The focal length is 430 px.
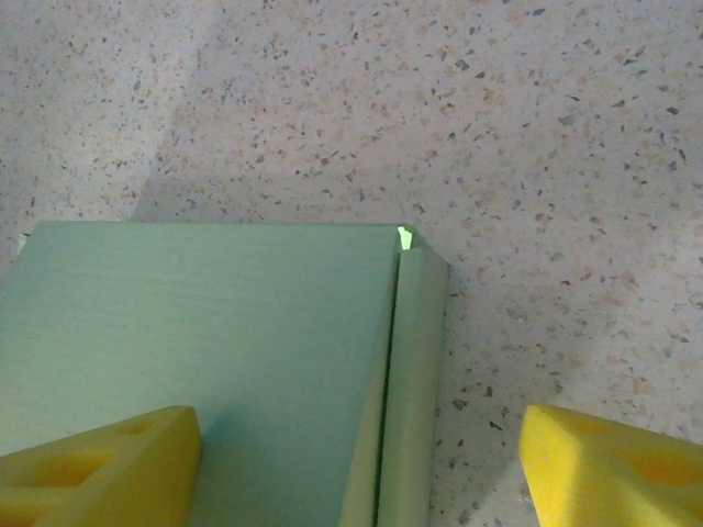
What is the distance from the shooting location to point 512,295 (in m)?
0.133

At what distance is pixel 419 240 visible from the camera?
112 mm

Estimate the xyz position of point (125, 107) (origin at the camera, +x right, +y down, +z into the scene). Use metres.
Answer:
(-0.110, -0.078, 0.207)

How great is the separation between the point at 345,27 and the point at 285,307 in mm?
120

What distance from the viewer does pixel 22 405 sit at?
12.1cm

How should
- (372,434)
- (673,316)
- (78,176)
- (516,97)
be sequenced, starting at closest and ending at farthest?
(372,434) < (673,316) < (516,97) < (78,176)

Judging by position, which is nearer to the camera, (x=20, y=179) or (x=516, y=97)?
(x=516, y=97)

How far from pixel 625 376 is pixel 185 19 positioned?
228mm

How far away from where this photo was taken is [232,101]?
7.21 inches

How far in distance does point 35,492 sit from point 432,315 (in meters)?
0.092

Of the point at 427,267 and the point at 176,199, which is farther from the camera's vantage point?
the point at 176,199

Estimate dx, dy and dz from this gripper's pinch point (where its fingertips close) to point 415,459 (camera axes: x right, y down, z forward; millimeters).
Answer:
(15, 16, 20)

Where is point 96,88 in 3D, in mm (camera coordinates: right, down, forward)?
(-131, -92, 217)

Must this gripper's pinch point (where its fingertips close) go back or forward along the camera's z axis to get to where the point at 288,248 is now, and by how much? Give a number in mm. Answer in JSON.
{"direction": "forward", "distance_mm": 23}

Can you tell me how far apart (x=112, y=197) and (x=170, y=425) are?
15.9 cm

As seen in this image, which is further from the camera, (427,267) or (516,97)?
(516,97)

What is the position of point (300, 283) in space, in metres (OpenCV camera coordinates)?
(-0.013, 0.004, 0.109)

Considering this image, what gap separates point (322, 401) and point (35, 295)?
11.1cm

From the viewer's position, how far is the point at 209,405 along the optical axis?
0.335 feet

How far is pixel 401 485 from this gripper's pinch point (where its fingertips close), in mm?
21

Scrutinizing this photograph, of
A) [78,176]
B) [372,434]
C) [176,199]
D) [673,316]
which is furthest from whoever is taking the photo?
[78,176]

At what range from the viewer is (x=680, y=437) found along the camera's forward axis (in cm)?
11.4

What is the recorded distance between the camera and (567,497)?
0.075 metres

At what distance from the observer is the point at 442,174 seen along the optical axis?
146mm

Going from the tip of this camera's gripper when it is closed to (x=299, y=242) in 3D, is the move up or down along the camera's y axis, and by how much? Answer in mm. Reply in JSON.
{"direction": "up", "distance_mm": 42}

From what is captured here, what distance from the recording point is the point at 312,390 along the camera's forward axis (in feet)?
0.313

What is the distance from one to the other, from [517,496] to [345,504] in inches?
2.74
